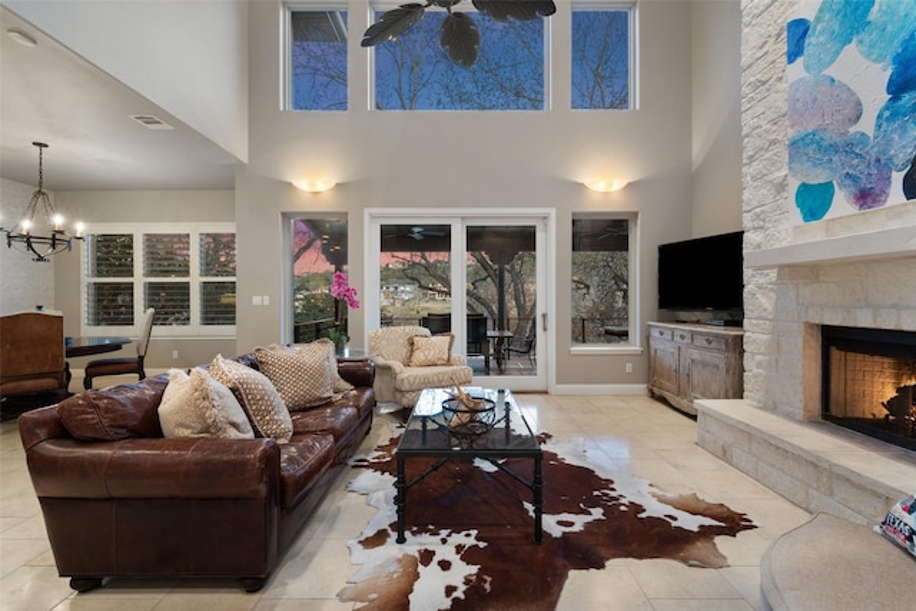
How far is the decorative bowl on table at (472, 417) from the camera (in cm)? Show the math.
Edge pixels: (443, 409), (495, 409)
Actual span ≈ 31.2 cm
Span in pixels = 495 − 443 = 52 px
Focal length ≈ 400 px
Distance = focal length × actual span / span in pixels = 400 × 31.2 / 52 = 240.0 cm
